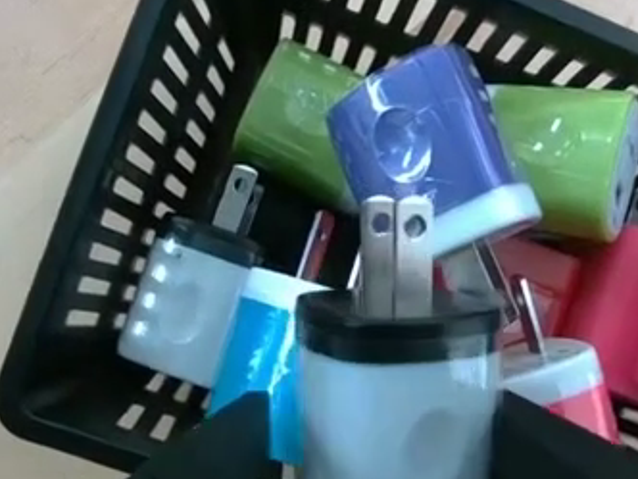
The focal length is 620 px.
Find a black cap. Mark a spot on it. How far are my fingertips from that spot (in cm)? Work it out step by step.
Where the fingertips would meet: pixel (382, 413), depth ≈ 11.0 cm
Black cap: pixel (448, 335), depth ≈ 8.7 cm
Forward = object depth - fingertip depth = 8.7 - 11.0 = -2.3 cm
Right of the fingertips ≈ 0.7 cm
Down from the fingertips ≈ -1.5 cm
Distance = √(forward² + right² + down²) = √((-2.3)² + 0.7² + (-1.5)²) = 2.8 cm
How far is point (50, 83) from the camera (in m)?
0.16
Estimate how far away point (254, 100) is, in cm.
14.1
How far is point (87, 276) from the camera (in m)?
0.12
